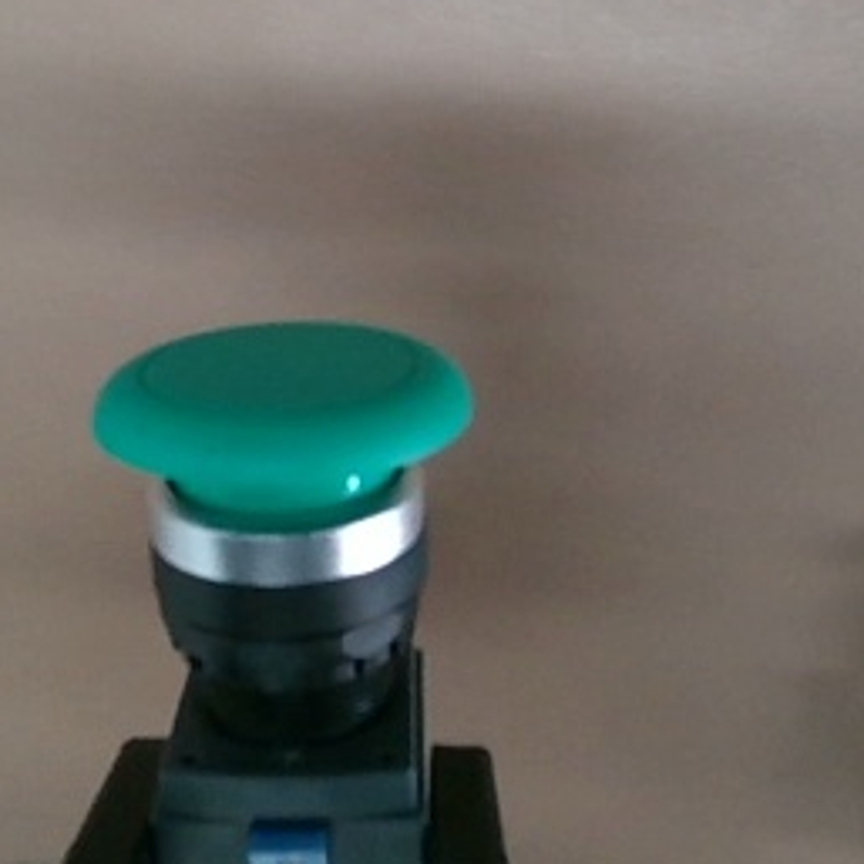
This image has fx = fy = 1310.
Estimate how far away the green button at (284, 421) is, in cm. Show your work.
Real size ≈ 4.0 cm
Edges: (92, 421), (468, 421)
Size in pixels = 468 - 92 = 376 px
Distance from the camera = focal length · real size / size in pixels = 1310 · 4.0 / 376 = 13.9 cm
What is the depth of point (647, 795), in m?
0.305
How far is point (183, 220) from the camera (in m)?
0.281
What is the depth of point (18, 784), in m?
0.317
